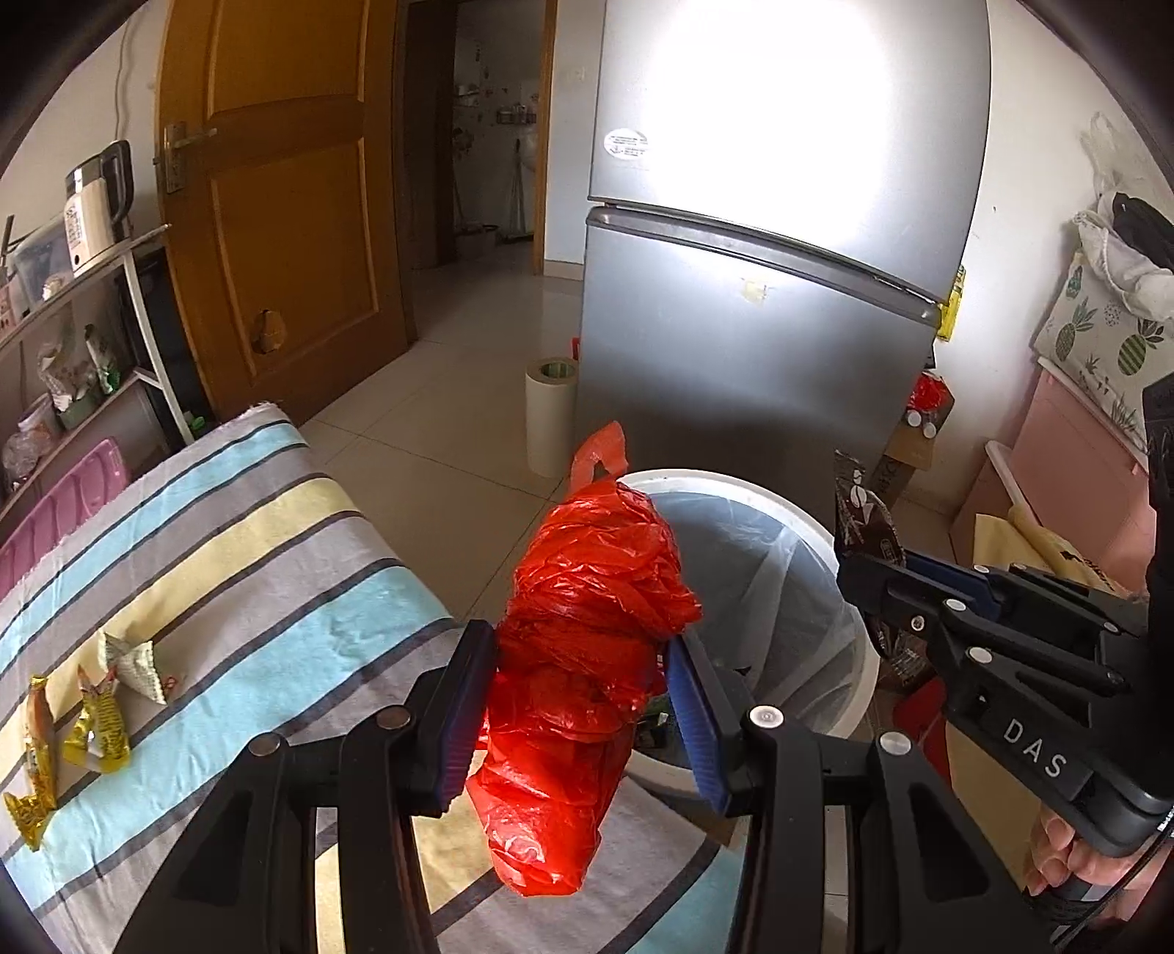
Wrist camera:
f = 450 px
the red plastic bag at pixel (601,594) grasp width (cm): 4.1
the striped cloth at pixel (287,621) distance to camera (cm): 18.8
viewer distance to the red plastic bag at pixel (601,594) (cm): 10.1
